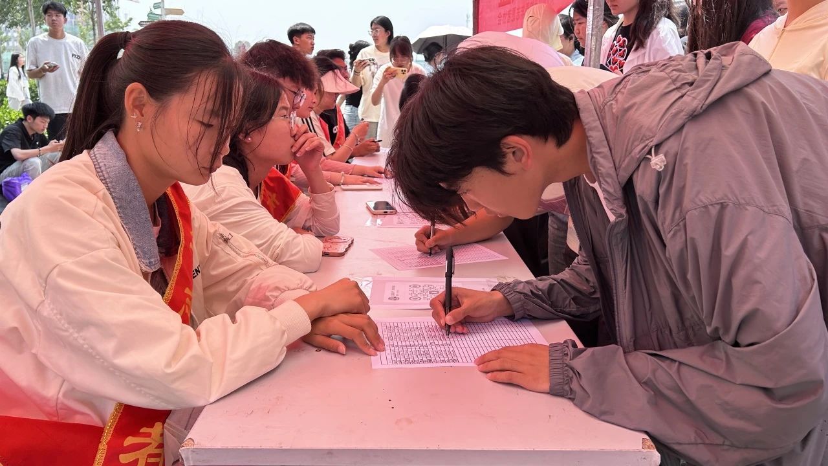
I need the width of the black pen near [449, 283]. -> 0.01 m
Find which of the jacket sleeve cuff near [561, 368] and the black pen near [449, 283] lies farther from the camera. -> the black pen
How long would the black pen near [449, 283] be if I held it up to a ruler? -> 0.16 m
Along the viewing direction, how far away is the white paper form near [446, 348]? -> 1.27 m
